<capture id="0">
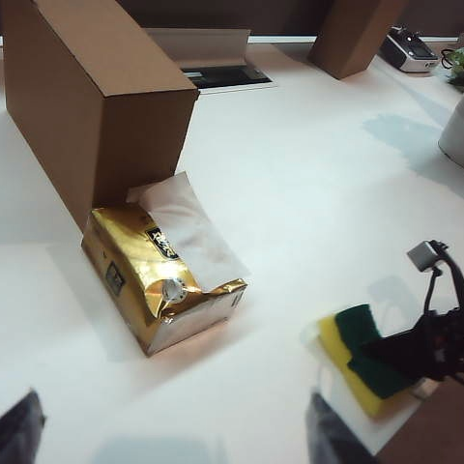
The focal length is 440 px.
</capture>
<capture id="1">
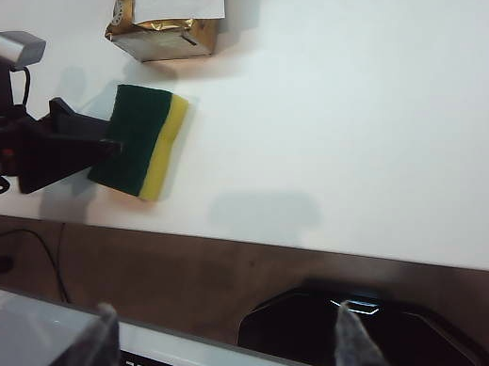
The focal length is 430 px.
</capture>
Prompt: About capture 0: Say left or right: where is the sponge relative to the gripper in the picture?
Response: Right.

